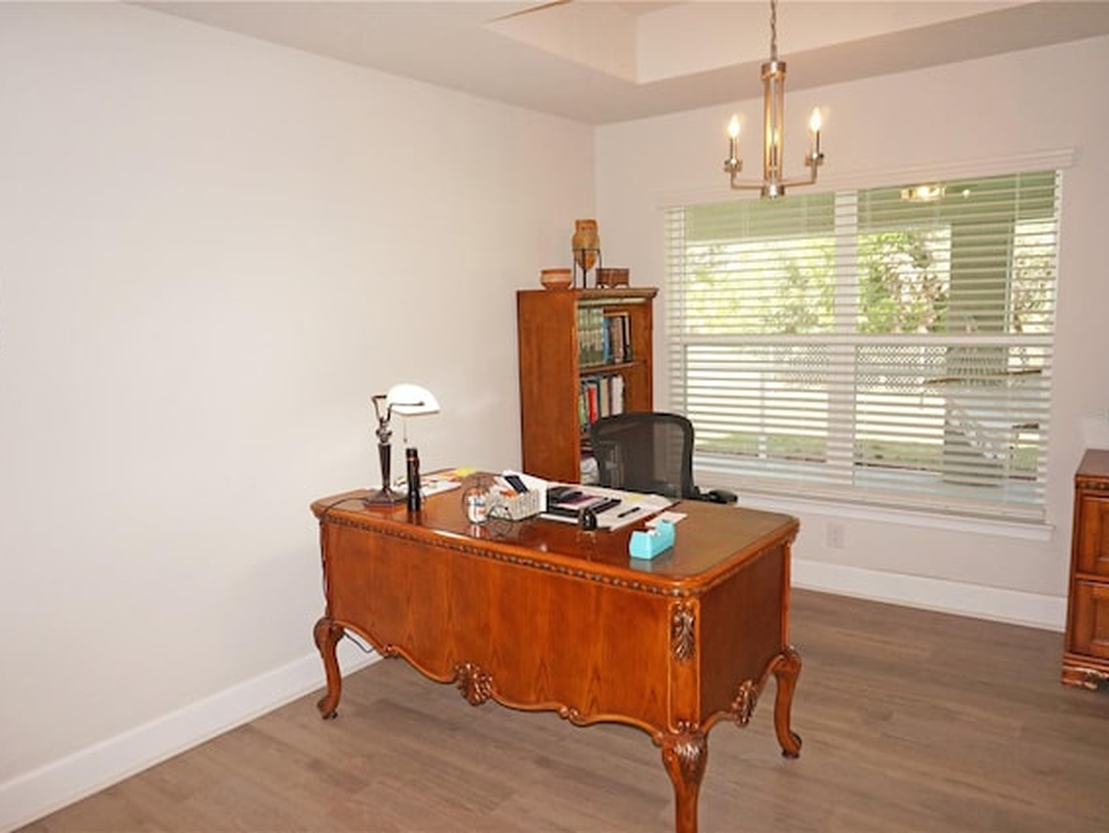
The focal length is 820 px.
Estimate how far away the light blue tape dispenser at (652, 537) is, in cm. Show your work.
Opposite edges: (628, 553), (675, 529)
Actual size ≈ 14.7 cm
Size in pixels = √((675 - 628)² + (553 - 529)²) = 53 px
Distance from the camera = focal length · actual size / size in pixels = 820 · 14.7 / 53 = 227.4 cm
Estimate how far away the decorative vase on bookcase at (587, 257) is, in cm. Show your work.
Opposite edges: (583, 218), (586, 288)
Actual size ≈ 37.3 cm
Size in pixels = √((586 - 583)² + (288 - 218)²) = 70 px
Distance from the camera = focal length · actual size / size in pixels = 820 · 37.3 / 70 = 436.9 cm
